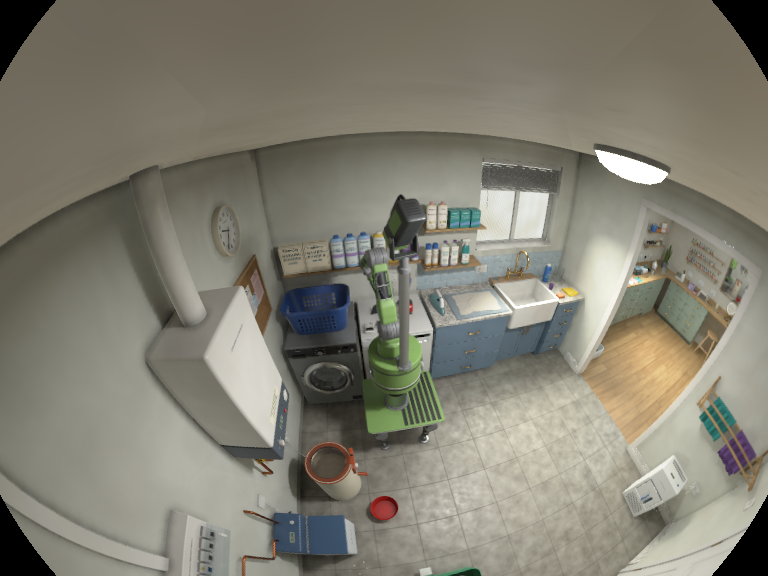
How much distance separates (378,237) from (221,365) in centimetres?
158.7

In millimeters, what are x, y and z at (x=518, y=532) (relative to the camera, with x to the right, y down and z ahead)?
(1044, 1898, 1210)

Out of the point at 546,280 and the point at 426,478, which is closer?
the point at 426,478

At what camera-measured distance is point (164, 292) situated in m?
0.734

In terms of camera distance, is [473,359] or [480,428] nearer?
[480,428]

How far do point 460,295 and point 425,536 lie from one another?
2.169m

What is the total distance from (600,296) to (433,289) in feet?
6.023

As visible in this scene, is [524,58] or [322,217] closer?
[524,58]

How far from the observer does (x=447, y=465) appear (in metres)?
1.851

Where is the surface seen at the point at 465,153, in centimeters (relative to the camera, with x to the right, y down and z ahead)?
(69.1, -114.1, 195.7)

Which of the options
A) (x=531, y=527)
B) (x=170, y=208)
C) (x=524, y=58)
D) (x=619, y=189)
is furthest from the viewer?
(x=619, y=189)

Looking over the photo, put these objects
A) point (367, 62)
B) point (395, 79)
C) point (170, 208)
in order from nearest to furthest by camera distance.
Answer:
point (367, 62), point (395, 79), point (170, 208)

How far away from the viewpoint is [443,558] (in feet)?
3.768

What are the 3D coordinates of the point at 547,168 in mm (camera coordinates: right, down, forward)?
(1631, -1192, 2083)

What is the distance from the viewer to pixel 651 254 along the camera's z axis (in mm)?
2969

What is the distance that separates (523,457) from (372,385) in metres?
1.553

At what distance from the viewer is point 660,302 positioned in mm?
3172

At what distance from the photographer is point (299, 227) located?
211.5 centimetres

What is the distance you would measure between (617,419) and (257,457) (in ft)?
10.902

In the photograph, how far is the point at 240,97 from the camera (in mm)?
172

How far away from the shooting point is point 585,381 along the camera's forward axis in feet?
7.671

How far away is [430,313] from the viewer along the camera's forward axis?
7.537 feet

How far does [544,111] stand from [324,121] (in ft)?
1.685
